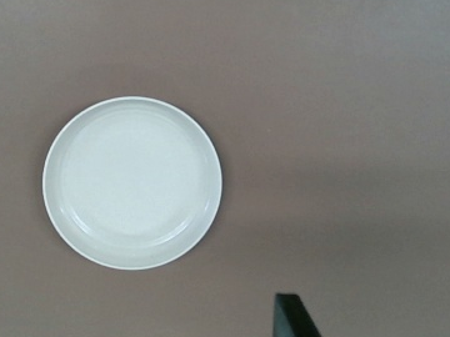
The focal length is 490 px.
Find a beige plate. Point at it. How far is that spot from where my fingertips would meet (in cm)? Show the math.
Where the fingertips would meet: pixel (136, 303), depth ≈ 16.4 cm
Beige plate: pixel (133, 182), depth ≈ 55.7 cm
Ahead = object depth - fingertip depth = 55.7 - 16.4 = 39.3 cm
Right of the fingertips ≈ -2.9 cm
Down from the fingertips ≈ 0.3 cm
Total distance = √(ahead² + right² + down²) = √(39.3² + (-2.9)² + 0.3²) = 39.4 cm
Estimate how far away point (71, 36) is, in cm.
53.4
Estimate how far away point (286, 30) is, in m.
0.541
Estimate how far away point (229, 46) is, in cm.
54.2
